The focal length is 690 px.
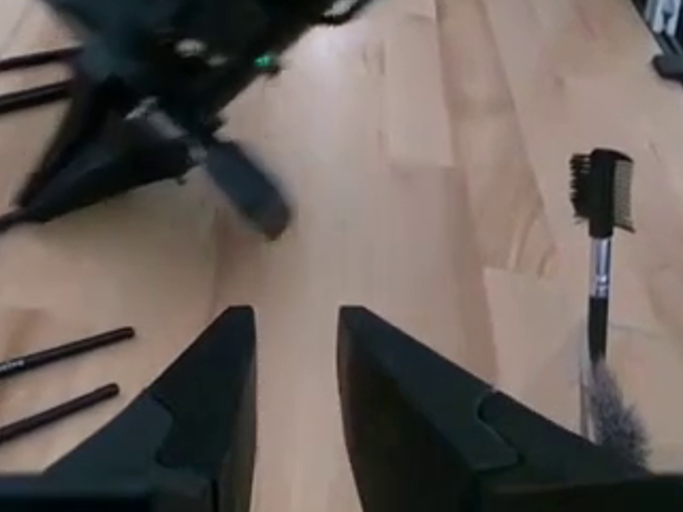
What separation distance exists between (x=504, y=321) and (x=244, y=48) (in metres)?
0.19

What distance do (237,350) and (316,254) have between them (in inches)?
10.96

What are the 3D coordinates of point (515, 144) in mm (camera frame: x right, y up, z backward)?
(113, 75, -479)

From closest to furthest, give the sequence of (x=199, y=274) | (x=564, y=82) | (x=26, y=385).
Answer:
1. (x=26, y=385)
2. (x=199, y=274)
3. (x=564, y=82)

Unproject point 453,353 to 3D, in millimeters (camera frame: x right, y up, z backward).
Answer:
(52, -46, -345)

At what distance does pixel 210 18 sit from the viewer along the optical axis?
0.892 ft

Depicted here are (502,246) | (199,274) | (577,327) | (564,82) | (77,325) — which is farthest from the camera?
(564,82)

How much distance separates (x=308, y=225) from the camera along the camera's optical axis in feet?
1.24

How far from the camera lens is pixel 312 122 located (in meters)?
0.44

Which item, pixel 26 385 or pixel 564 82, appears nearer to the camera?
pixel 26 385

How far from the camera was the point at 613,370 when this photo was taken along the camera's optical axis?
0.36m

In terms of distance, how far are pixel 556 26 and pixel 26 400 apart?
21.03 inches

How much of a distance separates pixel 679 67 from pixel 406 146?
11.25 inches

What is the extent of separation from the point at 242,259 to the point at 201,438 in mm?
288

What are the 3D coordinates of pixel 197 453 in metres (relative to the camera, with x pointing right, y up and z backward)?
(-0.013, -0.018, -0.062)

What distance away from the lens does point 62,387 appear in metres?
0.28

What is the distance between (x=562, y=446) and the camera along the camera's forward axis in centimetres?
6.8

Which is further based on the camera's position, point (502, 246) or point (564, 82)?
point (564, 82)

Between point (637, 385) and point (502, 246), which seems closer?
point (637, 385)

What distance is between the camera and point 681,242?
44.8 centimetres

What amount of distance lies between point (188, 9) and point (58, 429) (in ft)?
0.58

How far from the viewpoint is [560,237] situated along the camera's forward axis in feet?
1.39

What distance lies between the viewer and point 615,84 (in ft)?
1.87
